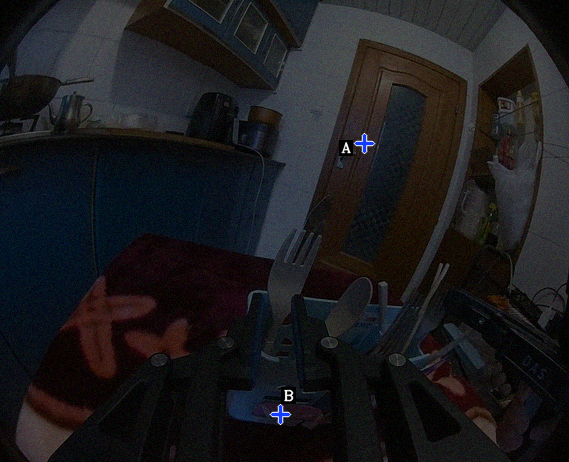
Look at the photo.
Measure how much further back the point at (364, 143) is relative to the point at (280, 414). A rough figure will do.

1125 mm.

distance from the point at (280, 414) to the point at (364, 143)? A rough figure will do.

1477 mm.

